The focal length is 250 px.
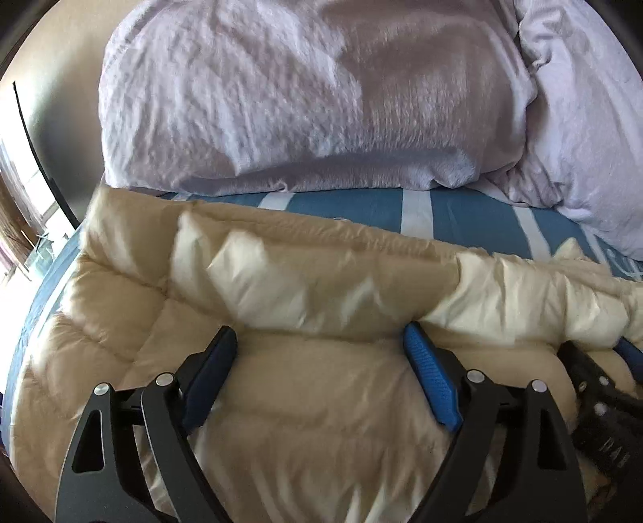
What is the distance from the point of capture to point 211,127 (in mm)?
178

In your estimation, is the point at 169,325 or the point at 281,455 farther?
the point at 169,325

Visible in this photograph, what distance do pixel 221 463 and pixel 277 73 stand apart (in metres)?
0.23

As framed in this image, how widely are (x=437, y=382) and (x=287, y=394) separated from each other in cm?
5.7

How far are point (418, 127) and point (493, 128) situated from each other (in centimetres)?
8.2

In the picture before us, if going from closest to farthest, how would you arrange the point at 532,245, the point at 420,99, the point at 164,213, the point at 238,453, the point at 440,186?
1. the point at 238,453
2. the point at 164,213
3. the point at 420,99
4. the point at 532,245
5. the point at 440,186

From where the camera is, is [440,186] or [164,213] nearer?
[164,213]

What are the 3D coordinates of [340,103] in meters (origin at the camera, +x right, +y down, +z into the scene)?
(0.014, -0.115, 0.154)

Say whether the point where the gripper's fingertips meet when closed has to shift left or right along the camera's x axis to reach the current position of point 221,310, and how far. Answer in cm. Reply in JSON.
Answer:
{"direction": "left", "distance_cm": 4.8}

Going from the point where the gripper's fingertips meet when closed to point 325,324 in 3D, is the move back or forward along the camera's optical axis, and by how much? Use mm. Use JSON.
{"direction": "back", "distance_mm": 27}

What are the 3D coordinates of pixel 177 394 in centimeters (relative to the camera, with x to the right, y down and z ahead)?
(-4.7, 4.3, 6.3)

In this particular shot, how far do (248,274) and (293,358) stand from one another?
4.1cm

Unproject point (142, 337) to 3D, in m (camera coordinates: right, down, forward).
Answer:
(-0.089, 0.037, 0.095)

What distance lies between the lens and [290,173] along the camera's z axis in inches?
8.57

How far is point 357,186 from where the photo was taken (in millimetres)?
227

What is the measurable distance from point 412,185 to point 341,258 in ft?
0.53

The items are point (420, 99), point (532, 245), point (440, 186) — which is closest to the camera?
point (420, 99)

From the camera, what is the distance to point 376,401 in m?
0.09

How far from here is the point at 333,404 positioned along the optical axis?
0.276ft

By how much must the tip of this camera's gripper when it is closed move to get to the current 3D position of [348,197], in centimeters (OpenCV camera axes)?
(2.5, -9.4, 9.1)

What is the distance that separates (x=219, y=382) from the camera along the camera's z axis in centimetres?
8.5

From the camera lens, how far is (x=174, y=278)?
11.2 centimetres

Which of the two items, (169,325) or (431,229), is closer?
(169,325)

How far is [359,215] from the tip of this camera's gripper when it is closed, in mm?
109

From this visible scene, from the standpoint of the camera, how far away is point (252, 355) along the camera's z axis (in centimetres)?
10.3

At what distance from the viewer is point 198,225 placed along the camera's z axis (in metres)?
0.10

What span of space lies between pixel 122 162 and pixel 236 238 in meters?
0.24
